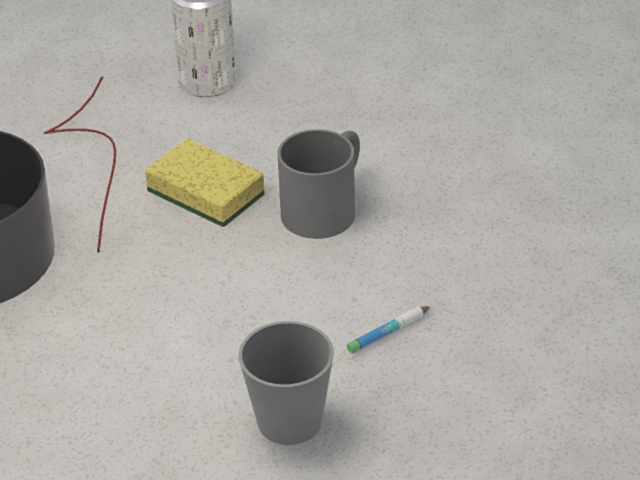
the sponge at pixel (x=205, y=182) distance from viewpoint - 1.7 meters
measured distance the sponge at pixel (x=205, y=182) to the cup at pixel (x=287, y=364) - 0.3 meters
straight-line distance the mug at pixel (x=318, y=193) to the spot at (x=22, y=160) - 0.3 meters
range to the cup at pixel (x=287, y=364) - 1.5 meters
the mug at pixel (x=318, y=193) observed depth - 1.6 meters
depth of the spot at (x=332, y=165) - 1.7 meters
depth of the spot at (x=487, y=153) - 1.8 meters
